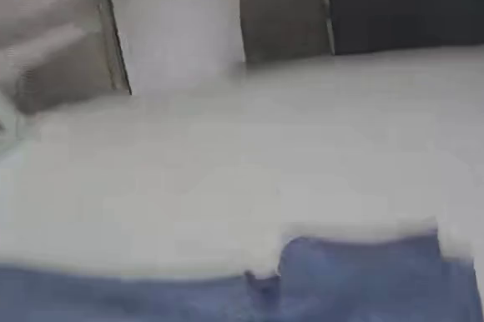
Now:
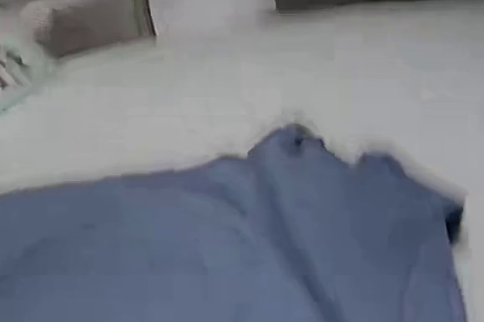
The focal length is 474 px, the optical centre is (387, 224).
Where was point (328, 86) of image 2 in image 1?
[289, 150]
